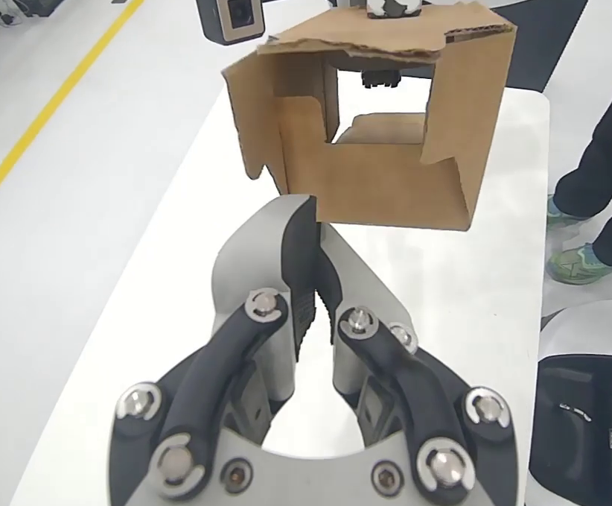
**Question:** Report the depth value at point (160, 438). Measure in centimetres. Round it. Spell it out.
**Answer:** seven centimetres

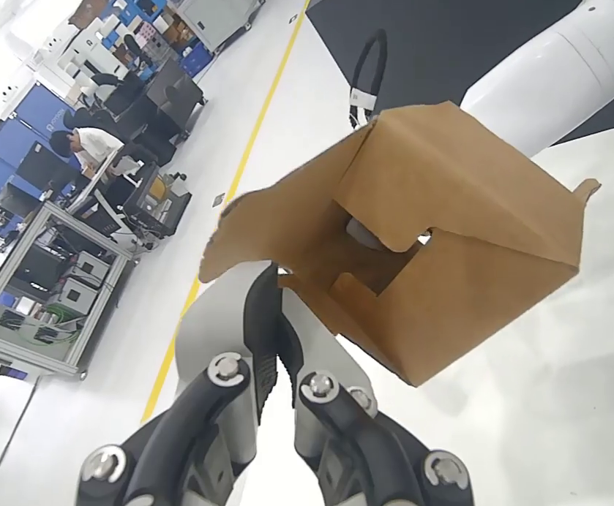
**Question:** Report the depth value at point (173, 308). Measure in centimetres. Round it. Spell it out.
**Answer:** two hundred thirty-two centimetres

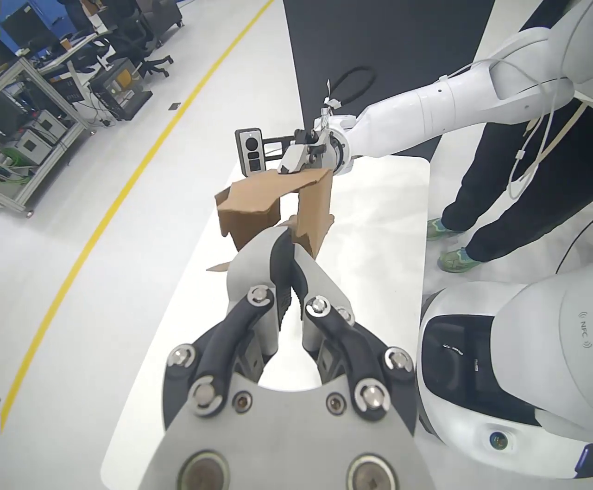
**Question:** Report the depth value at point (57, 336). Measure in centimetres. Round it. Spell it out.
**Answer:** one hundred thirty-eight centimetres

